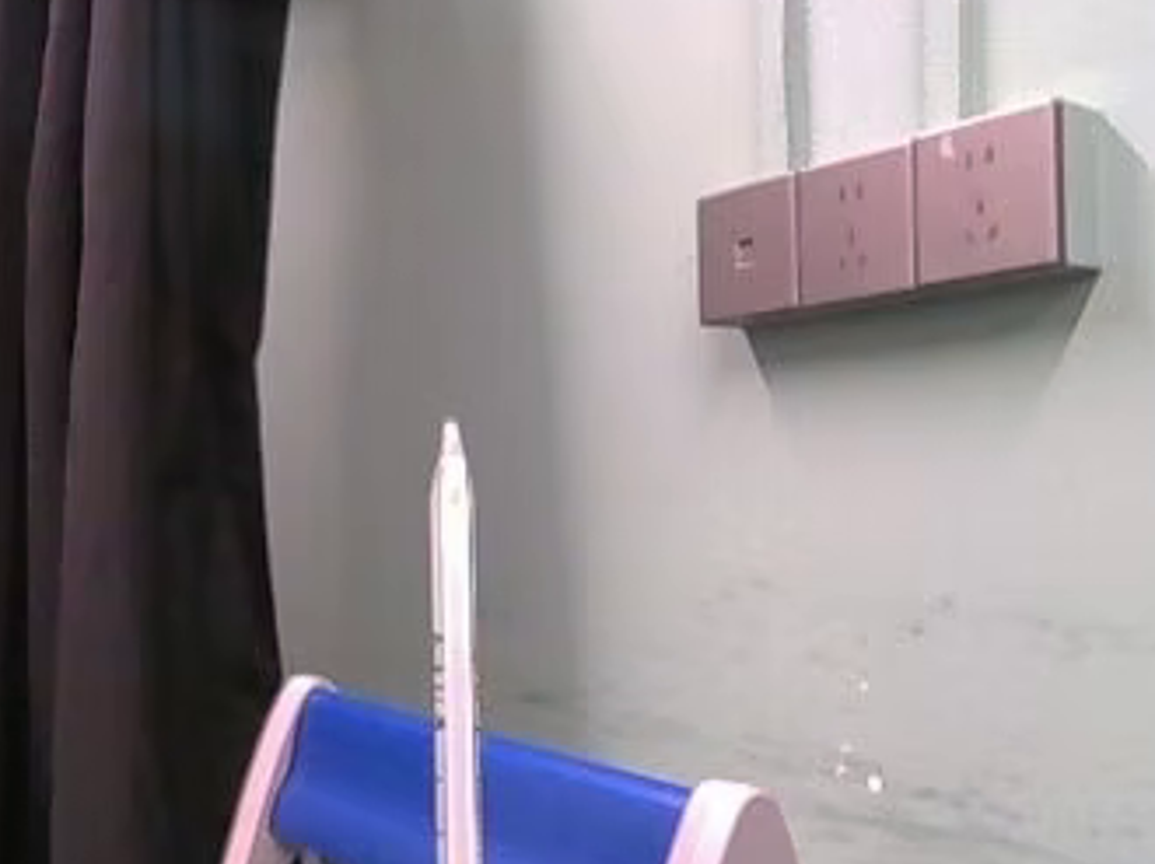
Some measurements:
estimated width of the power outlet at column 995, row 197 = 3.5 in
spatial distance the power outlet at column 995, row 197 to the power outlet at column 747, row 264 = 7.2 in
